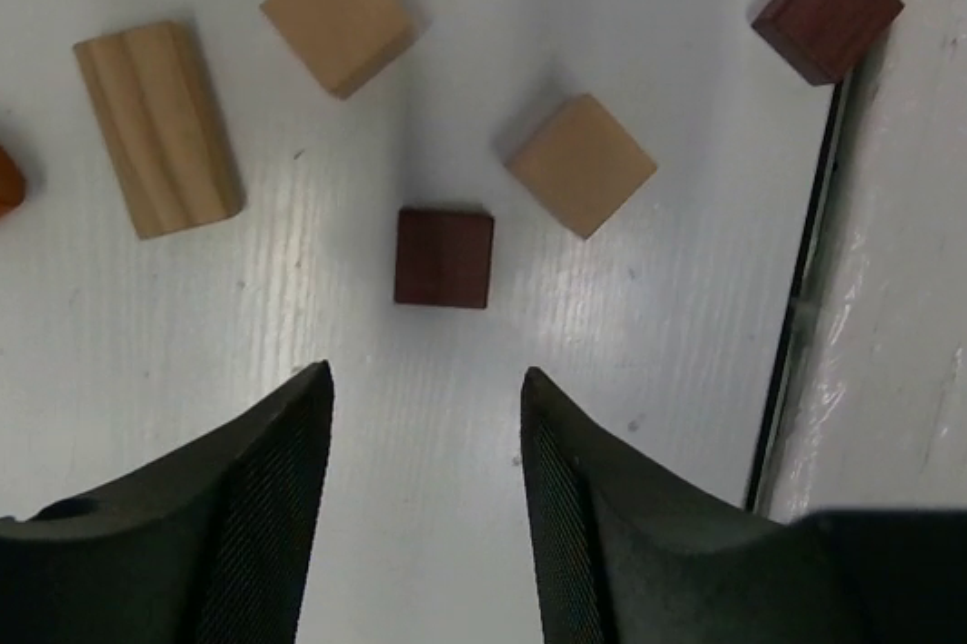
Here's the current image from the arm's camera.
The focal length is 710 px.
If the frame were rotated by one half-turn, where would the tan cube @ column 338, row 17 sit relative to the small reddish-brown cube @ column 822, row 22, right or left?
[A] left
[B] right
B
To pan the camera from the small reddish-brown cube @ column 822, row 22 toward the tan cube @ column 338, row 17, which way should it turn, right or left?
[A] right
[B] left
B
